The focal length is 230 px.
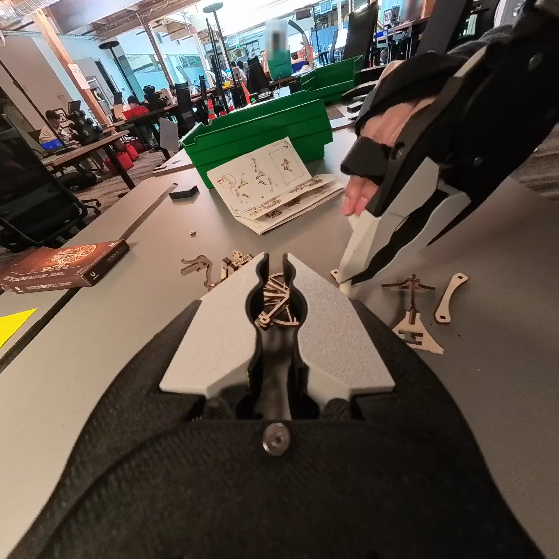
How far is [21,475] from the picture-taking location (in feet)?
0.543

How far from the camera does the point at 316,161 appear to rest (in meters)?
0.494

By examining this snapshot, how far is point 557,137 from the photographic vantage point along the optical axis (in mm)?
1745

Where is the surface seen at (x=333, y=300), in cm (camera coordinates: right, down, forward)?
(2.2, 0.9, 9.6)

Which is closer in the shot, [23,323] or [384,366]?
[384,366]

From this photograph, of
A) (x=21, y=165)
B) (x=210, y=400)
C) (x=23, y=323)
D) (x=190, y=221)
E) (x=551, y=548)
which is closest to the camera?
(x=210, y=400)

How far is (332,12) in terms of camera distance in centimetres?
470.2

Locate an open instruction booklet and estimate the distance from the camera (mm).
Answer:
(272, 184), 406 mm

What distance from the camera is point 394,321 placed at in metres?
0.184

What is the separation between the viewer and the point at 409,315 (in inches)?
6.96

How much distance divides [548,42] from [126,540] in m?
0.219

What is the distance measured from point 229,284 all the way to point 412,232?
144 millimetres

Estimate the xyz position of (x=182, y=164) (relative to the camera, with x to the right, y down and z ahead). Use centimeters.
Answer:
(-30.4, -36.1, 73.6)

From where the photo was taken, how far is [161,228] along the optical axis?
0.427 meters

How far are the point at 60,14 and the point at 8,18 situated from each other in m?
0.875

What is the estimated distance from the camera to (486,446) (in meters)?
0.121

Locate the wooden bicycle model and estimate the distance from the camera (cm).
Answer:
(277,304), 20.8 cm

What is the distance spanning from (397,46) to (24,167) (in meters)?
5.370

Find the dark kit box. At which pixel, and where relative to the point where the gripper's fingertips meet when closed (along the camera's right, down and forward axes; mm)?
(63,269), offset (-325, 0, 200)

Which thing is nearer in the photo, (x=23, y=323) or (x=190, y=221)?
(x=23, y=323)
